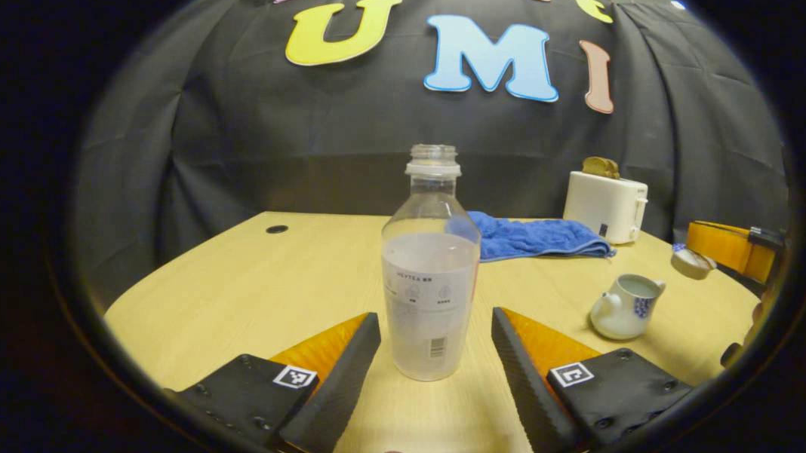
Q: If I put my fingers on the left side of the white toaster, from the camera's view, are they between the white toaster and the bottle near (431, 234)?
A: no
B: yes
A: B
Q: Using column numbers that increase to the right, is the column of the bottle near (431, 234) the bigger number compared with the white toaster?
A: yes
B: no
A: B
